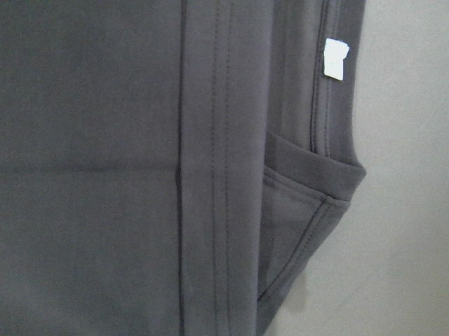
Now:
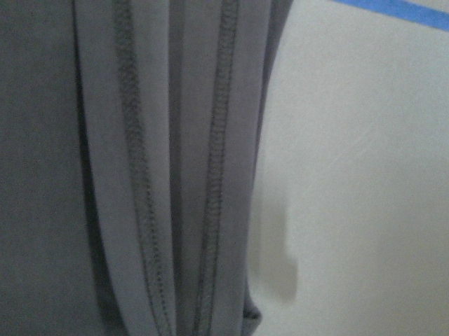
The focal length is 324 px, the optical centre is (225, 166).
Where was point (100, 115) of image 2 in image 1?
out of view
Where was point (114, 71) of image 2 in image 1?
out of view
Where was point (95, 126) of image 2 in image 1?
out of view
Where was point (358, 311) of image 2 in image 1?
out of view
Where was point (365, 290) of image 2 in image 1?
out of view
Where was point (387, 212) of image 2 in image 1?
out of view
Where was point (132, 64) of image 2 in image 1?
out of view
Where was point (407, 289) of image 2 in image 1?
out of view
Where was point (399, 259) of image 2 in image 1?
out of view
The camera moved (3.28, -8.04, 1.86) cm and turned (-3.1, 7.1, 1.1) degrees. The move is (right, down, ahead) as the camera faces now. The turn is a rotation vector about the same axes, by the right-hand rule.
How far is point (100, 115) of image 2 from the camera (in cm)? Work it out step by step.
Match in image 1: out of view, so can't triangulate
Depth by eye ≈ 12.6 cm
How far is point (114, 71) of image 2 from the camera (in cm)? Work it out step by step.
Match in image 1: out of view, so can't triangulate
Depth by eye ≈ 12.5 cm
